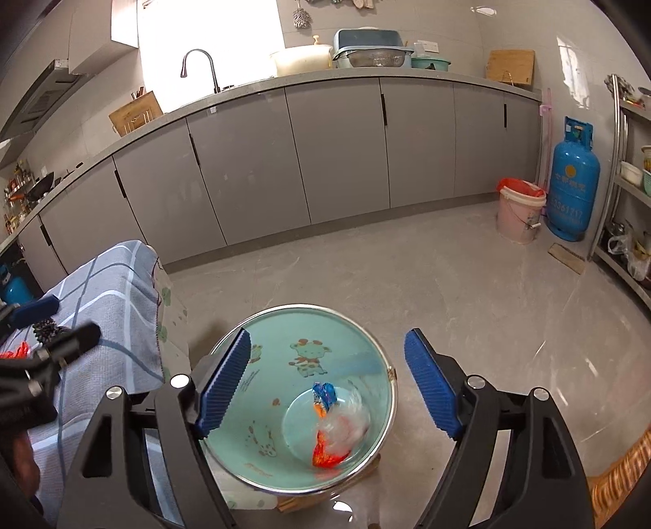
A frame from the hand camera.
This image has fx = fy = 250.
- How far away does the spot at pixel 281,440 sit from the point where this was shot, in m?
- Roughly 0.350 meters.
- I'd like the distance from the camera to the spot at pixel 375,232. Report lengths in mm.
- Roughly 1201 millimeters.
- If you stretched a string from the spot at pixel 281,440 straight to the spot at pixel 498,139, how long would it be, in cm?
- Roughly 164.7 centimeters.
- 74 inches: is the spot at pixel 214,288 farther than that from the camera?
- No.
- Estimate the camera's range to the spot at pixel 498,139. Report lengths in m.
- Roughly 1.058 meters.
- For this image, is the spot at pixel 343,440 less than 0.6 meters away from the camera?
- Yes.
